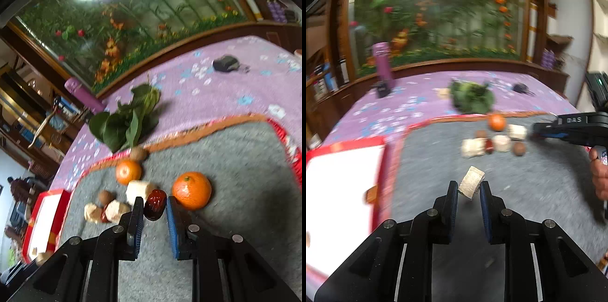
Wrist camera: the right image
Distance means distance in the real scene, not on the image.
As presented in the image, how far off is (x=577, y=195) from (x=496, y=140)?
0.566ft

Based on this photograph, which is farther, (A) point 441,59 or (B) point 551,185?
(A) point 441,59

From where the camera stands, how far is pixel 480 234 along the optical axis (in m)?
0.143

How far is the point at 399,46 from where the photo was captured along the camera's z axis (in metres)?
0.996

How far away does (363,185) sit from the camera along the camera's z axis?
0.196 m

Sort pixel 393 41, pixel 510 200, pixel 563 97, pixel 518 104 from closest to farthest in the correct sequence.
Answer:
pixel 510 200 → pixel 518 104 → pixel 393 41 → pixel 563 97

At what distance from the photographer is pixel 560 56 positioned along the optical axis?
1082mm

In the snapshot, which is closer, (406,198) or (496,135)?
(406,198)

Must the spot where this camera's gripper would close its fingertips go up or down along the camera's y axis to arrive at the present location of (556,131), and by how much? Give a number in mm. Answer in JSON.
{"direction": "up", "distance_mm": 65}

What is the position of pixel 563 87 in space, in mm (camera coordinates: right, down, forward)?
(1245, -773, 1233)

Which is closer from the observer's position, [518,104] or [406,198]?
[406,198]

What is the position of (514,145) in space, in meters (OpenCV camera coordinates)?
(0.096, -0.010, 0.226)

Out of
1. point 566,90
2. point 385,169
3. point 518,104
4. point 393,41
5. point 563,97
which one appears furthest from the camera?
point 566,90

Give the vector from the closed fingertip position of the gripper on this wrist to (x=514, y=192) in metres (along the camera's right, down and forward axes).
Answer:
(0.069, 0.022, 0.050)

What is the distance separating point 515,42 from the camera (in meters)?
1.102

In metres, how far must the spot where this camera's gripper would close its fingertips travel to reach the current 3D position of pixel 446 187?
0.068

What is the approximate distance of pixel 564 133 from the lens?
166mm

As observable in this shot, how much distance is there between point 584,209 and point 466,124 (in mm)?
275

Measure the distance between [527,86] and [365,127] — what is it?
2.034ft

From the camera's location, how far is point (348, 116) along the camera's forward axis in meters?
0.396

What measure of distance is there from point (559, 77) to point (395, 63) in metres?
1.733

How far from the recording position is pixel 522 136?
24.3 centimetres

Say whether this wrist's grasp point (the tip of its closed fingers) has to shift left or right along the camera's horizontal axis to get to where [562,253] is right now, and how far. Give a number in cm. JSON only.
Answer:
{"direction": "right", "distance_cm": 4.0}

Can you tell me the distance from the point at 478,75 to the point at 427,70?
2.581 ft

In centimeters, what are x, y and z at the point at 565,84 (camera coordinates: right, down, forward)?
(128.6, -81.7, 120.4)

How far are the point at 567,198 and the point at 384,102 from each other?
0.566 m

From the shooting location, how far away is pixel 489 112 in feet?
1.063
